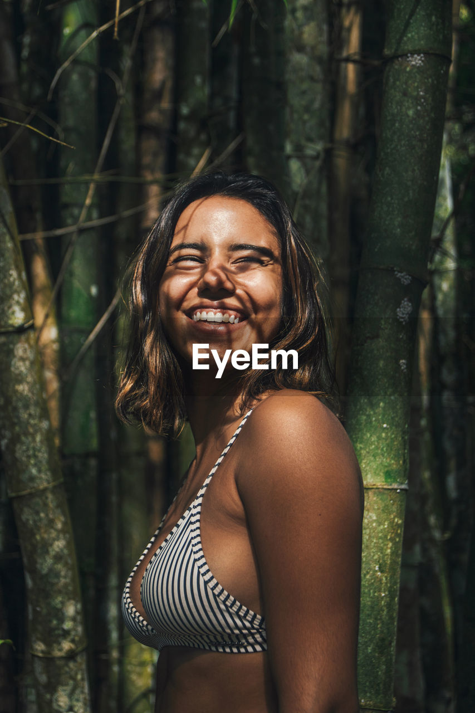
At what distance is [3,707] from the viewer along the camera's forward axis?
204 centimetres

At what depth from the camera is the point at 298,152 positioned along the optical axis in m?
2.09

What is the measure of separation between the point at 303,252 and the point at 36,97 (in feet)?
5.62

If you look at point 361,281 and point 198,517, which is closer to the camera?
point 198,517

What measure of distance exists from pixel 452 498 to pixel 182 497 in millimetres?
1892

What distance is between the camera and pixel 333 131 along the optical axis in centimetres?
249

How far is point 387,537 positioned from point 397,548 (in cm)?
3

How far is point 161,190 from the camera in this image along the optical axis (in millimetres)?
2453

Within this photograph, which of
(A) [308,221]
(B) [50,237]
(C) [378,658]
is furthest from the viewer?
(B) [50,237]

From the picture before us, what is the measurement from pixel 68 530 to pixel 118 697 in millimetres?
1024

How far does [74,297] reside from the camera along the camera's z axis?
2312 mm

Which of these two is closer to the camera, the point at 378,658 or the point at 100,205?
the point at 378,658

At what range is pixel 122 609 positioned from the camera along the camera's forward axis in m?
1.18

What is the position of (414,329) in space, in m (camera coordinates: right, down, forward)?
(0.32, -0.05, 1.22)

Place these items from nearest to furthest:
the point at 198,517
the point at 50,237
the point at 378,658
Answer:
the point at 198,517 < the point at 378,658 < the point at 50,237

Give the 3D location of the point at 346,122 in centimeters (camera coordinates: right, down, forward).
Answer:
(40, -85, 248)

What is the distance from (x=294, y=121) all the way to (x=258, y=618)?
1.62 meters

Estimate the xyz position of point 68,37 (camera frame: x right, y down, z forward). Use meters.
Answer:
(-0.57, -1.08, 2.30)

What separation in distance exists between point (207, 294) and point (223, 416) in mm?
212

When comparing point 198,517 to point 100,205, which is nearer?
point 198,517

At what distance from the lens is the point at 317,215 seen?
6.84 ft

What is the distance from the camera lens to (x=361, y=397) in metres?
1.21

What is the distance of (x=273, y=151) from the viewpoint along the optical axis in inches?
91.4
